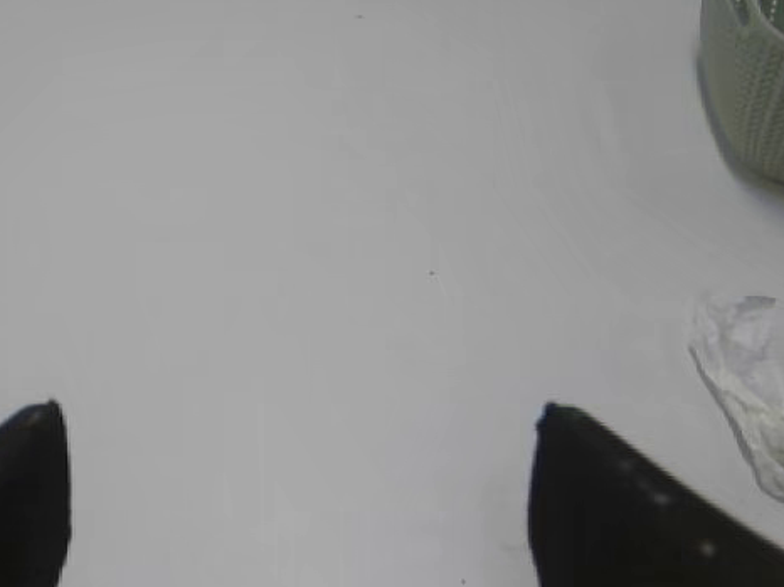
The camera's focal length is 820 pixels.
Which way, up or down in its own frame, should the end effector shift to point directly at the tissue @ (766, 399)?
It's down in the gripper's frame.
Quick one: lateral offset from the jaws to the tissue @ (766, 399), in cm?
Something like 20.4 centimetres to the right.
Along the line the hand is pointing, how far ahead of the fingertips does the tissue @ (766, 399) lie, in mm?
211 millimetres or so.
